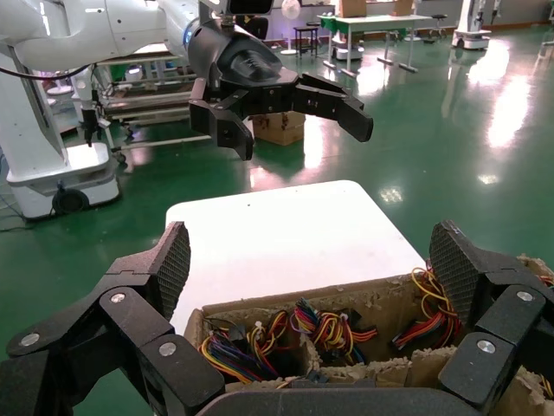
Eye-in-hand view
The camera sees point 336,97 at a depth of 33.6 centimeters.
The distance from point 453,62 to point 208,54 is 533.0 centimeters.
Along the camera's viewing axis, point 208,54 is 37.4 centimeters out.
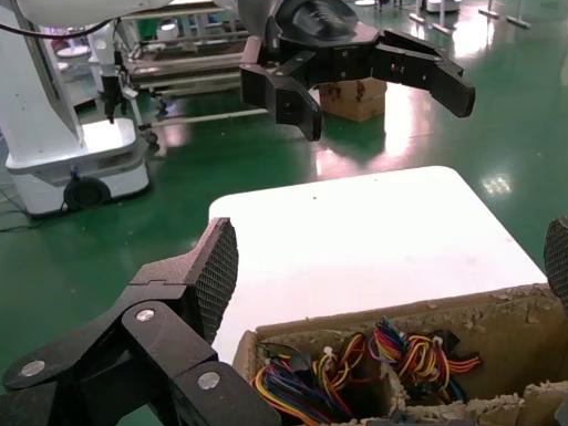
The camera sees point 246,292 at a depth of 83.8 centimeters.
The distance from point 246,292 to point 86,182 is 176.2 centimeters.
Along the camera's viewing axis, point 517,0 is 512.8 centimeters out.
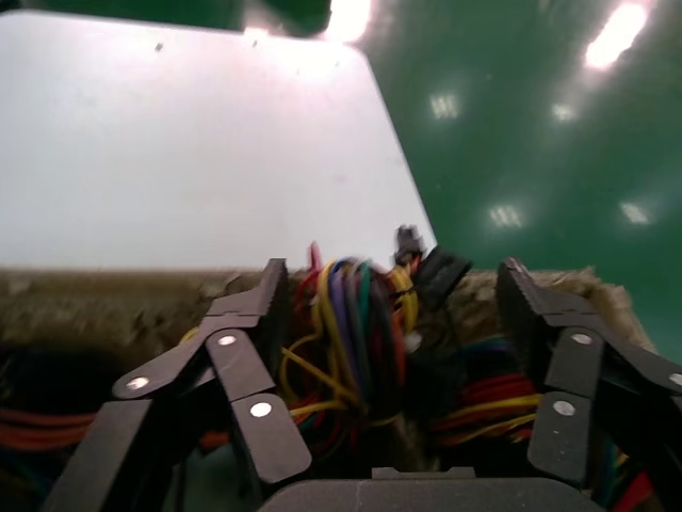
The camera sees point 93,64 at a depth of 67.1 centimeters.
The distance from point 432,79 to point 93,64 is 53.7 centimeters.
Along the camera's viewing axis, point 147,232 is 51.1 centimeters out.
